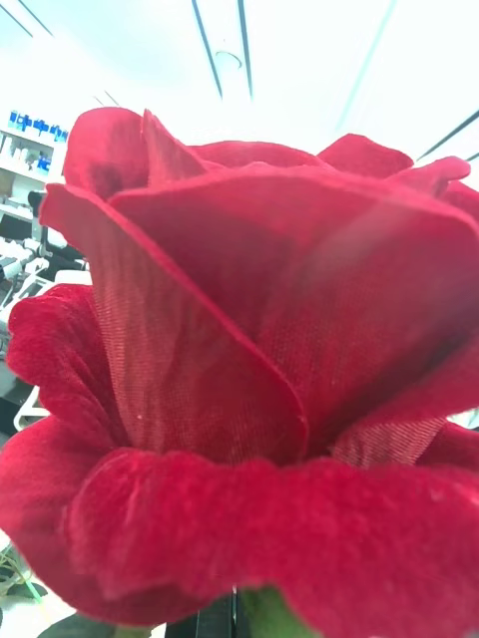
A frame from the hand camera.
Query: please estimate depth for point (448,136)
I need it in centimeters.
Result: ~337 centimeters.
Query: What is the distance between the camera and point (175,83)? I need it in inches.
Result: ~157 inches.
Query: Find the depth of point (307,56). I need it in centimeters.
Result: ~304 centimeters.
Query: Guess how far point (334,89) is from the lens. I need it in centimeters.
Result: ~330 centimeters.
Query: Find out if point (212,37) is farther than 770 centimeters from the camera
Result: No.
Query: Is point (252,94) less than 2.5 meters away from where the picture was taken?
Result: No.
